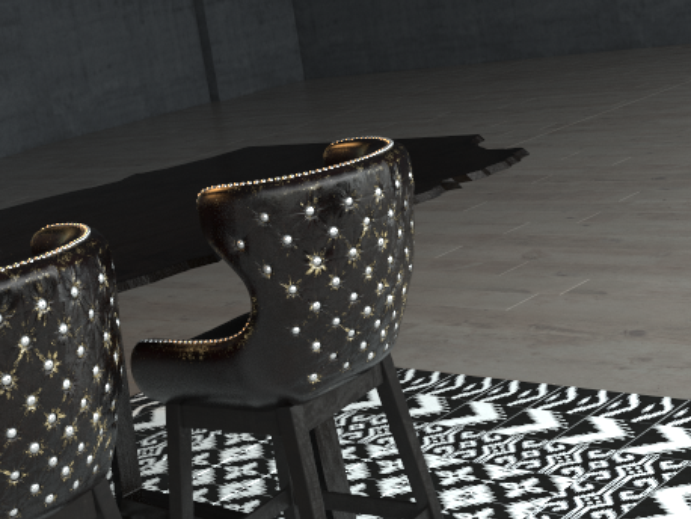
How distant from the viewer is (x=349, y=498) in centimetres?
299

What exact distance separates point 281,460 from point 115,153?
10.4 metres

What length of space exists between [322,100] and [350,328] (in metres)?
12.6

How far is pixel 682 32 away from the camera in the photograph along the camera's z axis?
574 inches

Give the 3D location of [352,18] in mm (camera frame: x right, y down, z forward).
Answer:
(88, -3129, 17361)

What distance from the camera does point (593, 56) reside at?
14862mm

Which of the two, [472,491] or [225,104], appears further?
[225,104]

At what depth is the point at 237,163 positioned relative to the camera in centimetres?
396

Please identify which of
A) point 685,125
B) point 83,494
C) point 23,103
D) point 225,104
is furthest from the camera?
point 225,104

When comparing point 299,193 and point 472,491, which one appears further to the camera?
point 472,491

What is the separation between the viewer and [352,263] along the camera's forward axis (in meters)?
2.44

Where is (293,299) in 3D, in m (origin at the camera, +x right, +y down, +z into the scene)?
(-0.09, 0.07, 2.41)

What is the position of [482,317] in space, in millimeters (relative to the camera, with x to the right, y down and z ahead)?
(530, 225, 5367)

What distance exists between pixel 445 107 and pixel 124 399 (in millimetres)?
8935

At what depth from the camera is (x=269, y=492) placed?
3.88 meters

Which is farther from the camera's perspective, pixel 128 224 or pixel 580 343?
pixel 580 343

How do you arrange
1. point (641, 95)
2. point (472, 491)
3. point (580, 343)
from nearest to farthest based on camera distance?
point (472, 491) < point (580, 343) < point (641, 95)

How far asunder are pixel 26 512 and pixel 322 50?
1610 centimetres

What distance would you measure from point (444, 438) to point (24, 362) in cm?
233

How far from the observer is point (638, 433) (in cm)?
394

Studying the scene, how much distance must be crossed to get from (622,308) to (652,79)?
7238mm

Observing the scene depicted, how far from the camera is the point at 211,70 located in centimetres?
1692

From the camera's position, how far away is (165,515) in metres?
3.70
